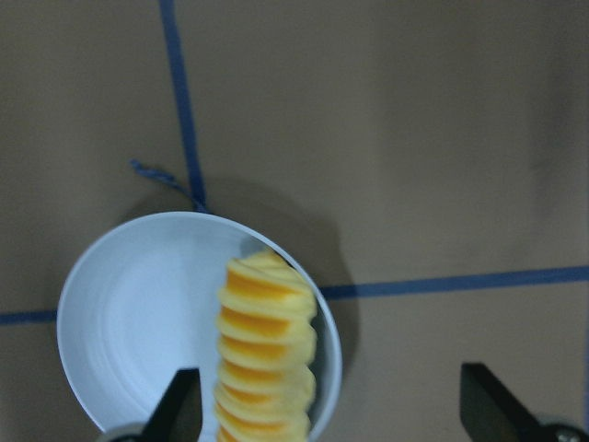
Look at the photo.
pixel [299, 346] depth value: 0.253 meters
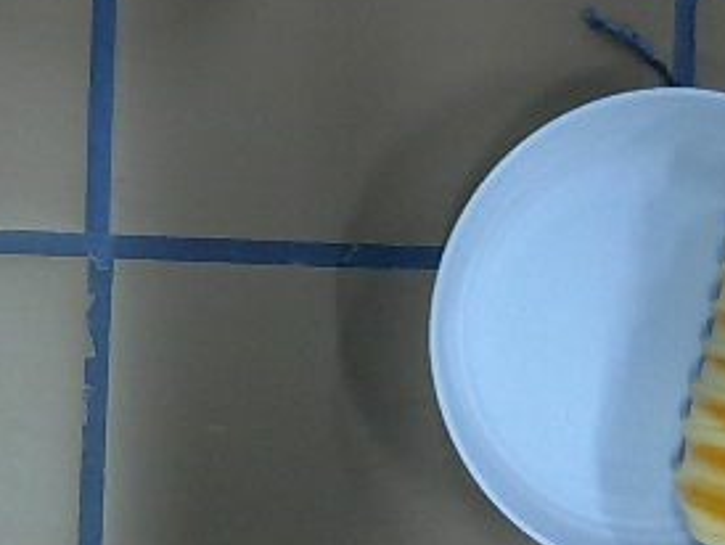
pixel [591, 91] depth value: 0.533 meters
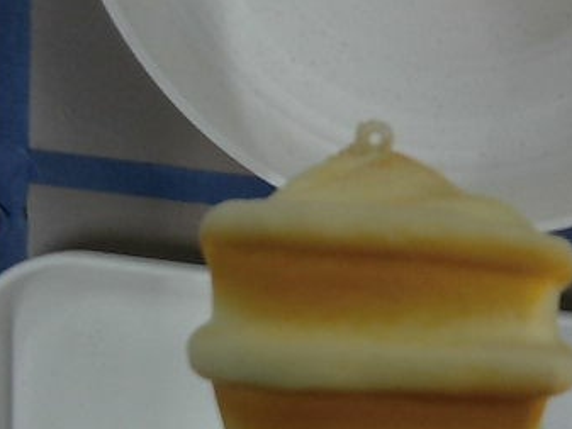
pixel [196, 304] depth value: 0.237 meters
